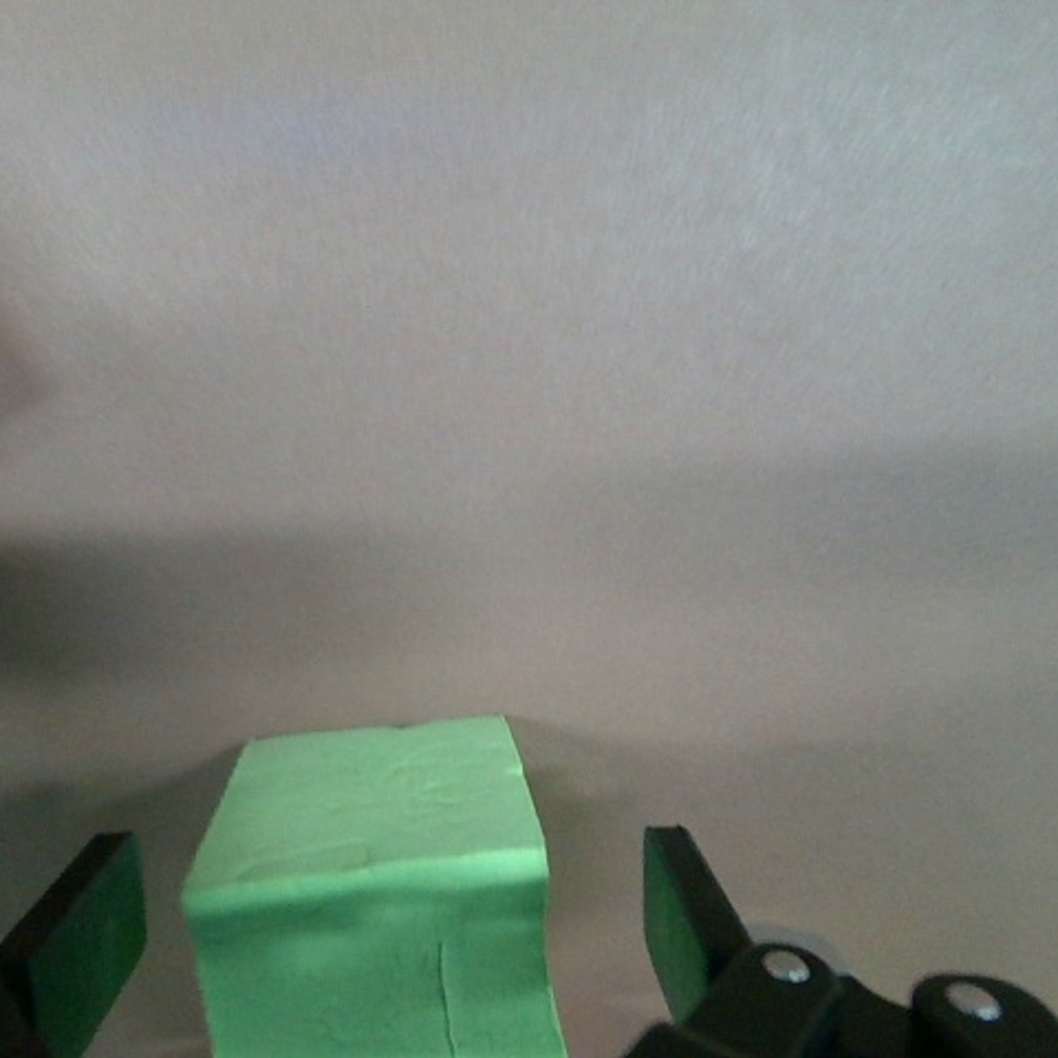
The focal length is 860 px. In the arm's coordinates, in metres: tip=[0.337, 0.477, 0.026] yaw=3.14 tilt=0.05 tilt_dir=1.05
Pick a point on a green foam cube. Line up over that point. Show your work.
Green foam cube: at (373, 907)
Spot straight below the gripper: (396, 843)
Offset right in the image ~ -0.001 m
Offset up in the image ~ 0.008 m, after correcting for the viewing angle (in raw pixels, the point is below the landing spot)
Image right, in the arm's axes = (cos(yaw), sin(yaw)) = (cos(3.14), sin(3.14)) = (-1.000, 0.002)
Image up, in the arm's axes = (-sin(yaw), cos(yaw)) = (-0.002, -1.000)
Move = offset right * image right + offset up * image up = -0.001 * (-1.000, 0.002) + 0.008 * (-0.002, -1.000) = (0.001, -0.008) m
New position = tip + move = (0.337, 0.477) + (0.001, -0.008) = (0.338, 0.469) m
Length of the move = sqrt(0.001**2 + (-0.008)**2) = 0.008 m
Lined up before moving (within 0.02 m)? 0.008 < 0.02, so yes
